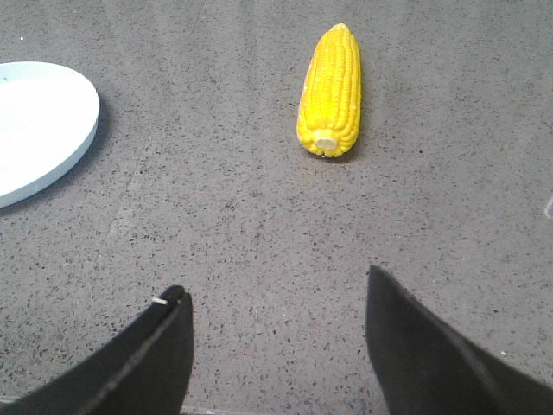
[request] Tell me: pixel (28, 61) or pixel (337, 192), which is nearer the camera?
[reply] Pixel (337, 192)
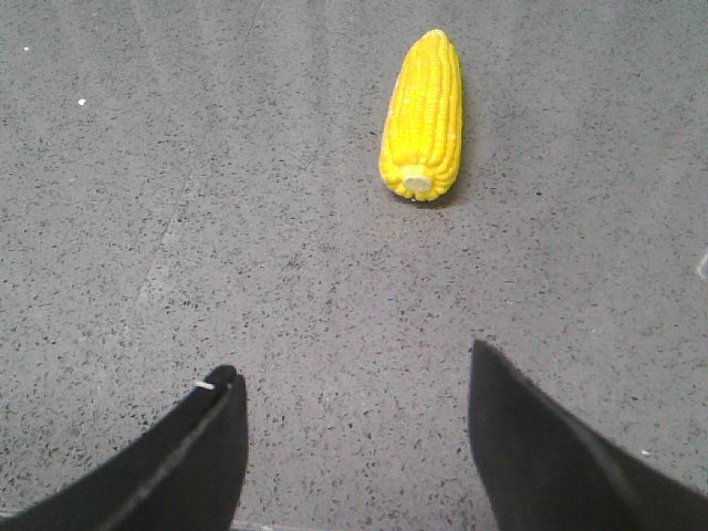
[request] Tell me: pixel (527, 28) or pixel (647, 91), which is nearer the camera?
[reply] Pixel (647, 91)
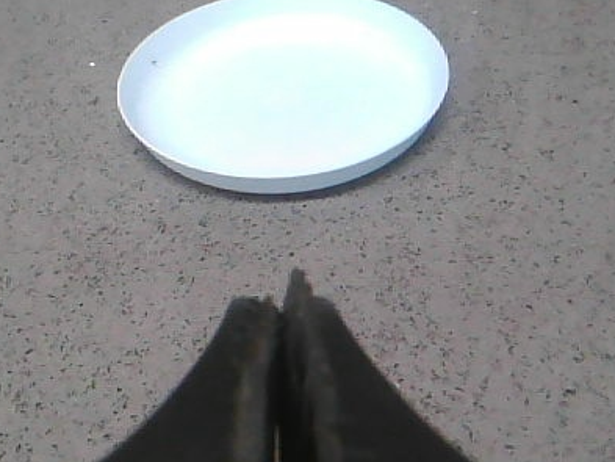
[request] Tell me: pixel (57, 199) or pixel (546, 456), which is nearer the camera?
[reply] Pixel (546, 456)
